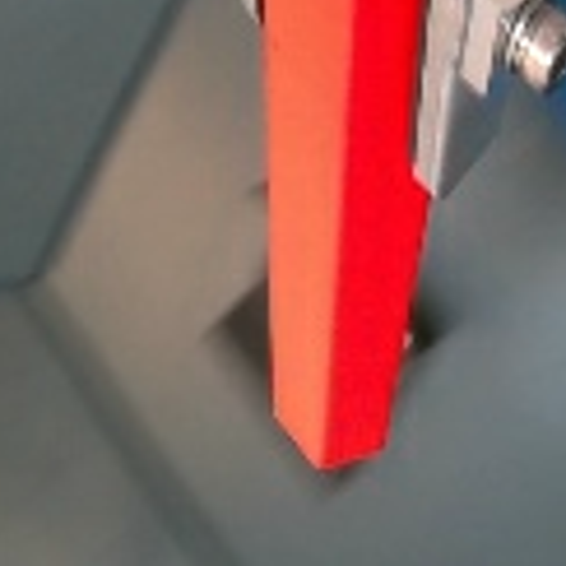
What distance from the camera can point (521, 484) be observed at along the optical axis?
0.453m

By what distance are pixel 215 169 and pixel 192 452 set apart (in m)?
0.165

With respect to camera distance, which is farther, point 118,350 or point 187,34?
point 118,350

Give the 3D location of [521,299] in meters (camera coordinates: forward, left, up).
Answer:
(0.441, -0.148, -0.007)

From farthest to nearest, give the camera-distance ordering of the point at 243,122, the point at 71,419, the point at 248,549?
the point at 71,419
the point at 248,549
the point at 243,122

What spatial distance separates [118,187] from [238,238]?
114mm

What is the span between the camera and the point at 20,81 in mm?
544

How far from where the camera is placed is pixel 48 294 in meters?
0.624

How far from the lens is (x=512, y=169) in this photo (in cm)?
43.6

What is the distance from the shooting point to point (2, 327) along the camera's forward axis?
24.12 inches

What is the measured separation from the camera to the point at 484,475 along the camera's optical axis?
0.464m

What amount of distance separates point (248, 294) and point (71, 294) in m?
0.176

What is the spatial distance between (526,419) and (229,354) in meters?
0.196

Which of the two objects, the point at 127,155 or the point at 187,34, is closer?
the point at 187,34

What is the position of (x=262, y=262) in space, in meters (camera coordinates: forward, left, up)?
(0.524, 0.014, 0.012)

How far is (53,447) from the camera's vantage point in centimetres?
58.2

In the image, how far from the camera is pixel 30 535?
0.559m

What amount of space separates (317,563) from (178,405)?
0.138 metres

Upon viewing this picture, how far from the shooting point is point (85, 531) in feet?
1.845

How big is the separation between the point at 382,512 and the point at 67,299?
0.958ft

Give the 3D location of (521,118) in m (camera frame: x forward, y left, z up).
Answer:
(0.430, -0.146, 0.076)

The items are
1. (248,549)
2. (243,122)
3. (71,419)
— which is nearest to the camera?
(243,122)
